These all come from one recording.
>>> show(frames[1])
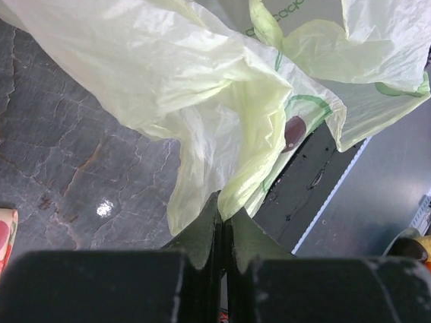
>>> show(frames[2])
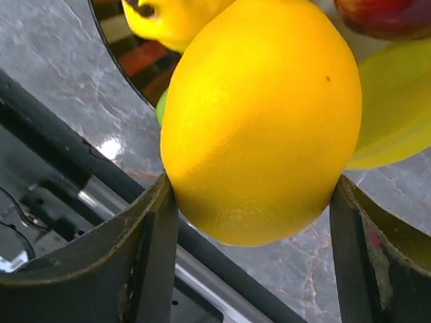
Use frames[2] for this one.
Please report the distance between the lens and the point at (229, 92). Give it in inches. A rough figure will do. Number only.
4
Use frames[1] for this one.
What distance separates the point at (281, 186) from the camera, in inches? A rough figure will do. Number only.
17
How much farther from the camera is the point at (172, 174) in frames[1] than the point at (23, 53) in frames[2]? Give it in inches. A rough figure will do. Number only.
2
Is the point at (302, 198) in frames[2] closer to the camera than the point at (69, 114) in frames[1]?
yes
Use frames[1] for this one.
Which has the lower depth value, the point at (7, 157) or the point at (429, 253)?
point at (7, 157)
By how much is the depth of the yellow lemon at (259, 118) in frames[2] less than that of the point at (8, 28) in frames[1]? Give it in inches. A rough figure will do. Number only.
4
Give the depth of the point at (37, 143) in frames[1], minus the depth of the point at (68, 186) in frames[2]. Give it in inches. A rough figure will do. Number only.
-3
